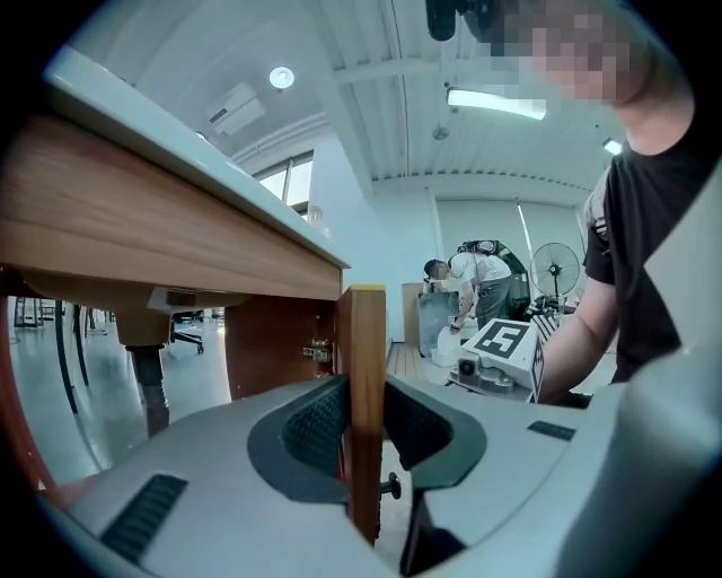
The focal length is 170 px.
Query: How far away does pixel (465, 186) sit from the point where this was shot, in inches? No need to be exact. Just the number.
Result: 100
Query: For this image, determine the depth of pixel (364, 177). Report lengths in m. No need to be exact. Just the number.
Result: 2.43
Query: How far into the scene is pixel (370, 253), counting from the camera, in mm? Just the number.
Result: 2840
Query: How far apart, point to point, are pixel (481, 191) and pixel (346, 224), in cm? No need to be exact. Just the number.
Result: 258
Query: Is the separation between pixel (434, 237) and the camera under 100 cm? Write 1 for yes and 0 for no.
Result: 0
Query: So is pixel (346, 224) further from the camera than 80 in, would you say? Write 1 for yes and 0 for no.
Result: 1
